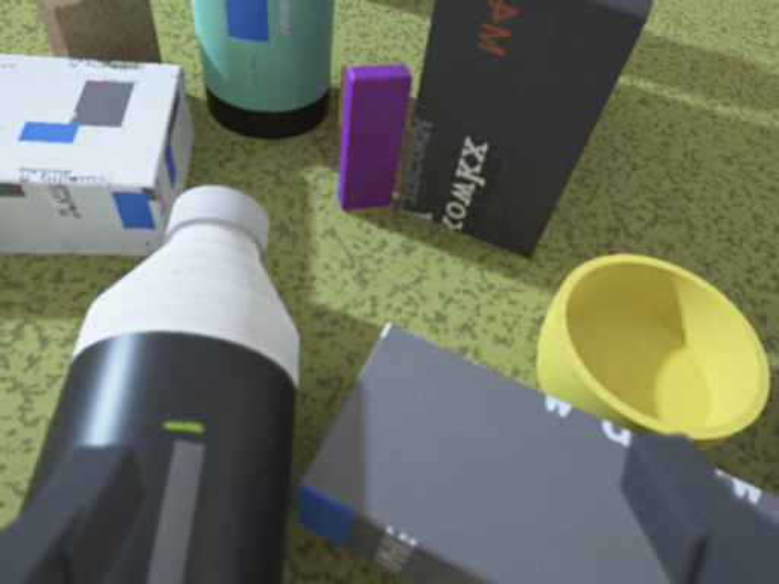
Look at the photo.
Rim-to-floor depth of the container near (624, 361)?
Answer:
23 mm
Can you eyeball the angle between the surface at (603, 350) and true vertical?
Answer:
90 deg
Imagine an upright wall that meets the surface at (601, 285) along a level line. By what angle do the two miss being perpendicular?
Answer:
85 deg
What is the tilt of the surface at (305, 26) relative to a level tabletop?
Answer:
90 deg
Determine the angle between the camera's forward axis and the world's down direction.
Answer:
38 deg
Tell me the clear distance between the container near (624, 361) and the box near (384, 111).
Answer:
77 mm
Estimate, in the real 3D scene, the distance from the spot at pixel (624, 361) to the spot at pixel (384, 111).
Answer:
120 mm
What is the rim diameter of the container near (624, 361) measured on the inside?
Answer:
60 mm
